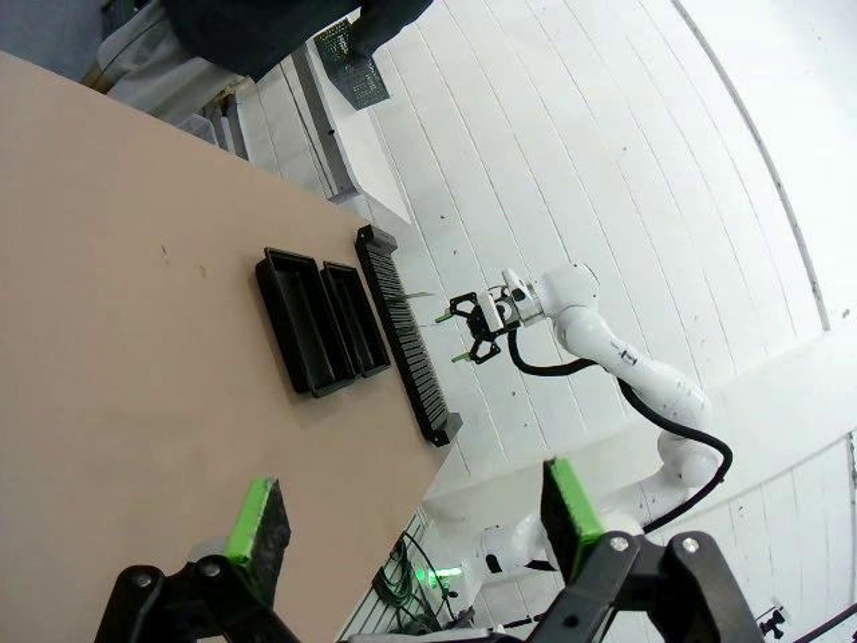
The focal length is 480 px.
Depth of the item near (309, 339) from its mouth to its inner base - 2.6 centimetres
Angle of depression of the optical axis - 11°
